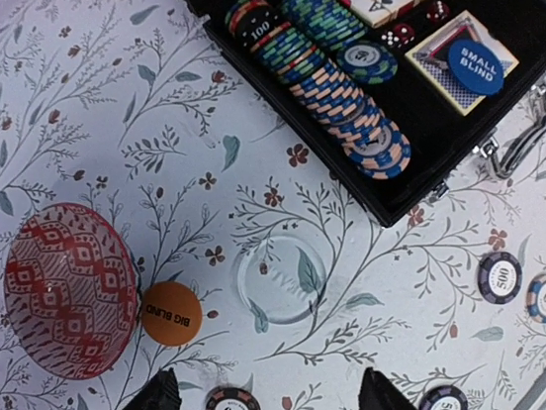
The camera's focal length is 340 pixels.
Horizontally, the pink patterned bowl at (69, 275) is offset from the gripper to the left.
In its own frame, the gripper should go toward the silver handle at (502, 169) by 18 cm right and 3 cm up.
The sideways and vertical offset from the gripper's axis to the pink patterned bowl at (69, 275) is 16 cm left and 5 cm down.
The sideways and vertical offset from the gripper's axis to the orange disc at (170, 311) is 7 cm left and 7 cm down.
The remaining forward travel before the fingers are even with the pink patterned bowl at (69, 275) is 13 cm.
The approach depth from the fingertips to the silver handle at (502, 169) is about 15 cm.
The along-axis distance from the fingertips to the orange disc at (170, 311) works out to 12 cm.
